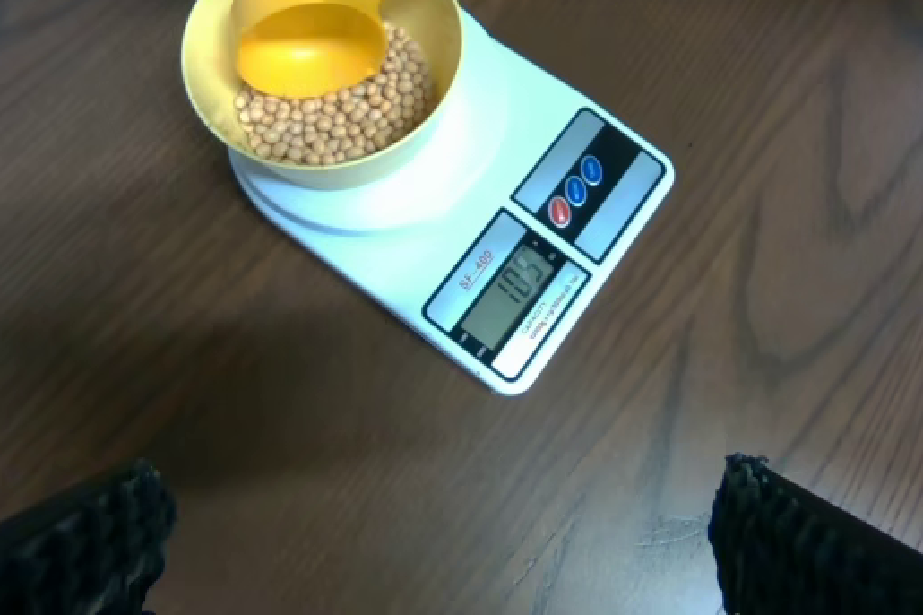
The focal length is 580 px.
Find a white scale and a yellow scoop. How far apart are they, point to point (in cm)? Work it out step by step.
White scale: pixel (481, 241), depth ≈ 28.2 cm
Yellow scoop: pixel (305, 11), depth ≈ 25.4 cm
Gap in the image plane ≈ 12.6 cm
Depth gap = 28.2 - 25.4 = 2.8 cm
Straight-line distance = √(gap in the image plane² + depth gap²) = √(12.6² + 2.8²) = 12.9 cm
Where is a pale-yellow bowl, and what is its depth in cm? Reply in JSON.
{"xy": [420, 6], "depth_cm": 26.5}
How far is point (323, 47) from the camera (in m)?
0.261
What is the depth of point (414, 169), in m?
0.271
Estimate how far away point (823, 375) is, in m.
0.284
